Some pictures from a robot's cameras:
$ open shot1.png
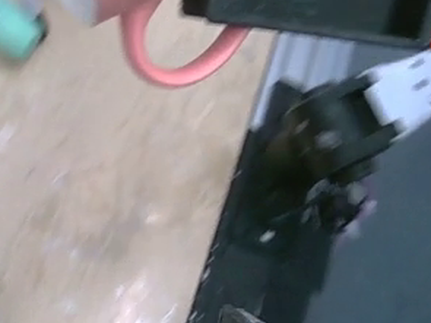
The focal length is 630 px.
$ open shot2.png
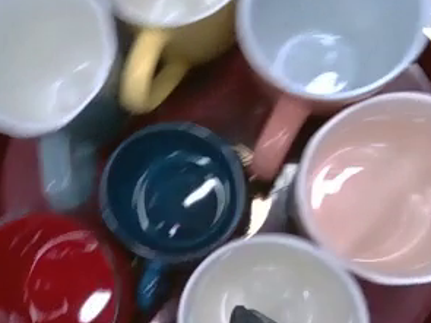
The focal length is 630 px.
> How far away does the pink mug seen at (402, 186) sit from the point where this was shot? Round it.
33 centimetres
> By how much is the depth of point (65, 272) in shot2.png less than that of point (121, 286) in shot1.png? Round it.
24 centimetres
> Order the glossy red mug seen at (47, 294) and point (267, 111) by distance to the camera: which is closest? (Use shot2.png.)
The glossy red mug seen at (47, 294)
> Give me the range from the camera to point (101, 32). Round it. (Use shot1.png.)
66 centimetres
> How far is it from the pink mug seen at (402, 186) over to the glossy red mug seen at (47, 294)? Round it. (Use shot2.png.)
19 centimetres
